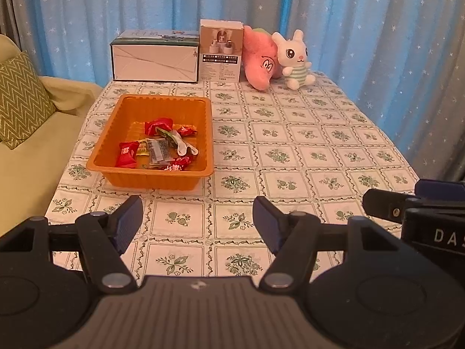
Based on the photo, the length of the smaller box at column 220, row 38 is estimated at 19.9 centimetres.
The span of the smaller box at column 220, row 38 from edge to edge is 13.2 centimetres.
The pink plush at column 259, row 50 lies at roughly 85.9 centimetres from the camera.
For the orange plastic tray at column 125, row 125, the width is 21.7 centimetres.
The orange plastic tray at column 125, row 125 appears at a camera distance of 62.8 centimetres.
